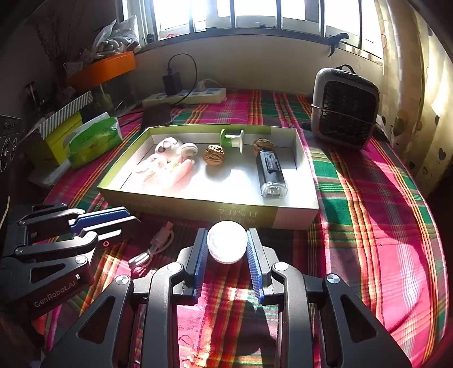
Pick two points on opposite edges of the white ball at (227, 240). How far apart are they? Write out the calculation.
Actual size ≈ 3.0 cm
Endpoints: (227, 220), (227, 264)
Size in pixels = 264 − 220 = 44 px
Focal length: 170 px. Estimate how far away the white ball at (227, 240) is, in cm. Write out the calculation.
Distance from the camera = focal length × actual size / size in pixels = 170 × 3.0 / 44 = 11.6 cm
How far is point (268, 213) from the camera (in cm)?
14.6
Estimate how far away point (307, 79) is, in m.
0.423
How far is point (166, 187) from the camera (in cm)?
21.1
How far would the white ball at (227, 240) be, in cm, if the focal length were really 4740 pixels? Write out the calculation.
Distance from the camera = focal length × actual size / size in pixels = 4740 × 3.0 / 44 = 323.2 cm
